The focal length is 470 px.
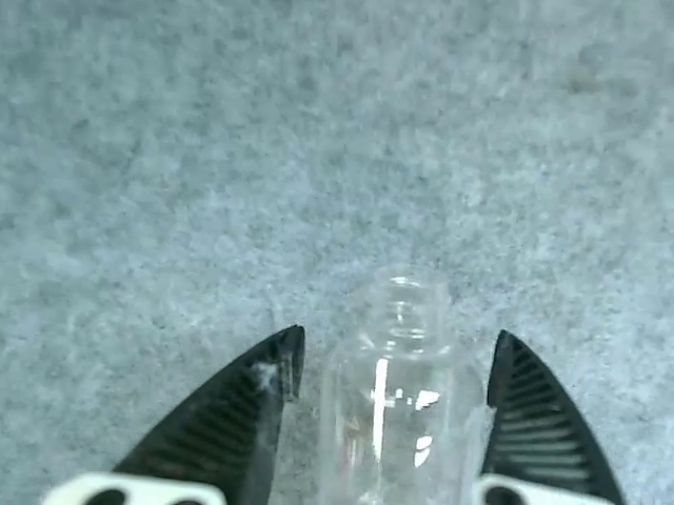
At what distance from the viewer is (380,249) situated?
13.0 cm

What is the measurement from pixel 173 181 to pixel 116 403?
0.073 meters

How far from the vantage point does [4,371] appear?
0.141 m

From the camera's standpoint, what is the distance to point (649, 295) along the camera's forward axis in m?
0.135

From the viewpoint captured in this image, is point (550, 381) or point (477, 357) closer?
point (550, 381)

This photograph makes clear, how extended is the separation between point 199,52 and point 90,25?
2.6cm

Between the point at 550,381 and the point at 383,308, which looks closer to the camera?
the point at 550,381

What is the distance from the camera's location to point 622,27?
112 mm

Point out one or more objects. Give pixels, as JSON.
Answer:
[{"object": "uncapped clear bottle", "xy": [395, 404]}]

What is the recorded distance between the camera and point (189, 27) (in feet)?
0.364

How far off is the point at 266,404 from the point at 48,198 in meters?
0.080

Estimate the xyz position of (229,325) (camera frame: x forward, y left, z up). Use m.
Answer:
(0.137, 0.035, -0.021)

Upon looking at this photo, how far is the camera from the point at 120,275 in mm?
131

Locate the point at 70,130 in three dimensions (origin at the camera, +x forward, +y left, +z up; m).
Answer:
(0.118, 0.069, 0.030)

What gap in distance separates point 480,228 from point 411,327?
0.108 feet

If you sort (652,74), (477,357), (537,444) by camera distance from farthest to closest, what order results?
(477,357) > (652,74) > (537,444)

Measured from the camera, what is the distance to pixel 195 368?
142 mm

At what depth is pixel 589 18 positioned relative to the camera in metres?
0.111
